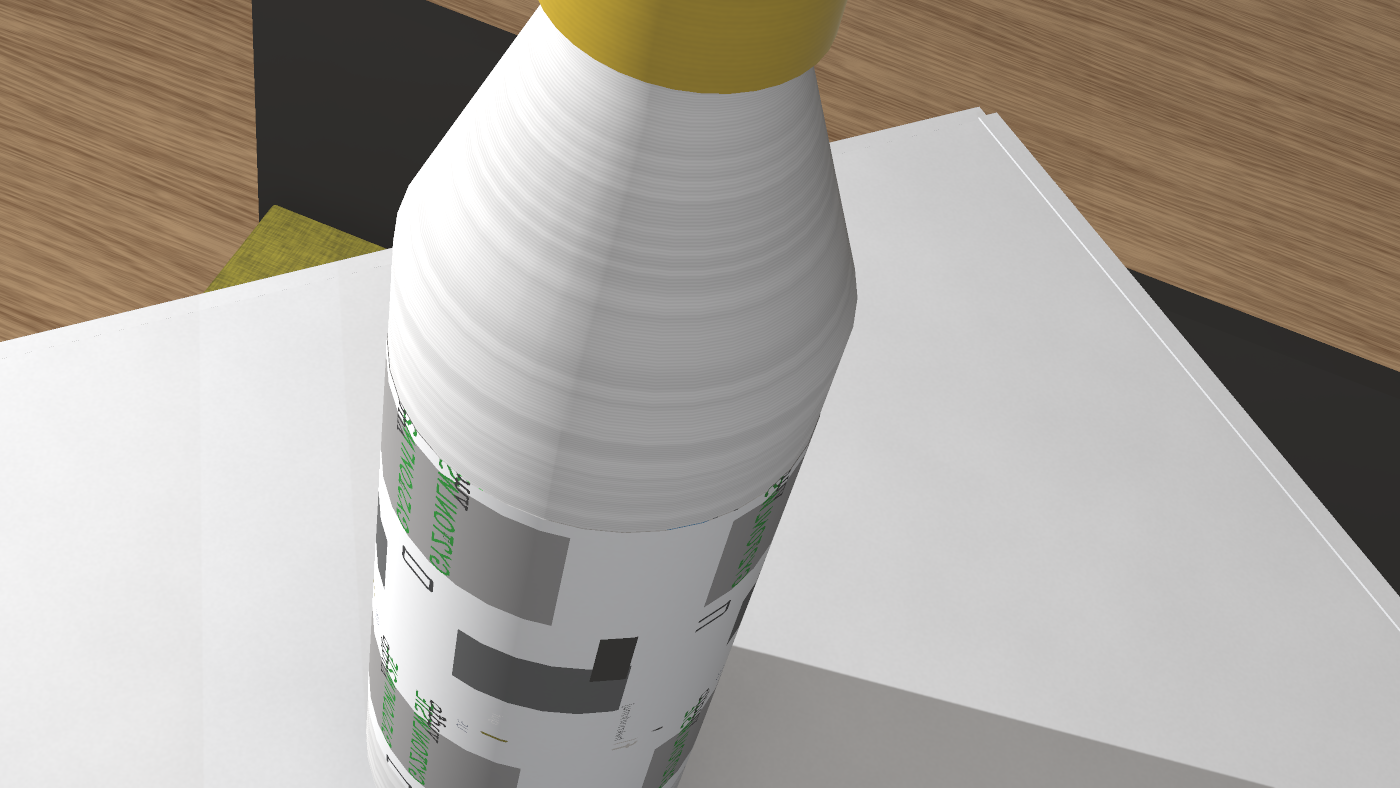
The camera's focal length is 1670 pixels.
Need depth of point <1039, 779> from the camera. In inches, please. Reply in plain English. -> Looks like 11.4 in.
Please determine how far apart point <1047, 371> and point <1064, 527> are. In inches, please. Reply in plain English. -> I get 1.6 in.
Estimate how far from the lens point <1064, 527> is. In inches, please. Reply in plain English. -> I'd estimate 12.8 in.
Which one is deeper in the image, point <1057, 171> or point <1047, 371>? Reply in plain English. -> Point <1057, 171>, it's more distant.
